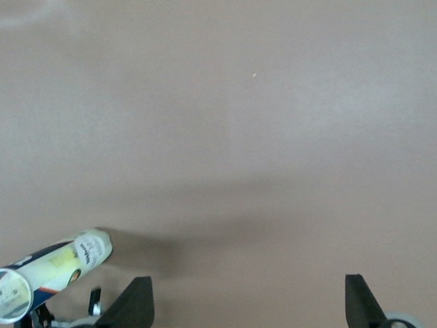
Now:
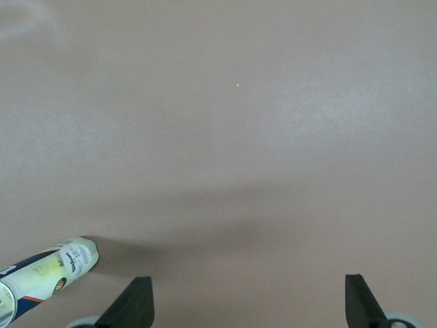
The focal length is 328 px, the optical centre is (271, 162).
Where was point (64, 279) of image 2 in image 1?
[79, 270]
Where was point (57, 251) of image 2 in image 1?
[72, 243]
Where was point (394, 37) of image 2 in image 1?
[418, 25]
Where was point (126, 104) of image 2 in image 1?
[141, 94]
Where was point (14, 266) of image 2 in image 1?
[30, 257]
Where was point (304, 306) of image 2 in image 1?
[320, 302]
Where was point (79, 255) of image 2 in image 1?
[93, 246]
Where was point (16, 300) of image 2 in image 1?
[32, 291]
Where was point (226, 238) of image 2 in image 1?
[241, 231]
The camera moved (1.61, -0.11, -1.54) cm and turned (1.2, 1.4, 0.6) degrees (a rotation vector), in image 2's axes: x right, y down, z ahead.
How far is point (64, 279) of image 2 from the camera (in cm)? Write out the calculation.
In image 1: (79, 270)
Lens distortion: small
Corrected for the turn = (79, 270) rotated by (-1.2, -1.4, -0.6) degrees = (68, 281)
Parallax in x = 68 - 64 = 4 px, too small to triangulate
Depth ≈ 54.3 cm
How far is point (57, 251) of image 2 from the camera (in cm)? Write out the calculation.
In image 1: (72, 243)
Lens distortion: small
Corrected for the turn = (72, 243) rotated by (-1.2, -1.4, -0.6) degrees = (61, 254)
Parallax in x = 61 - 57 = 4 px, too small to triangulate
Depth ≈ 55.3 cm
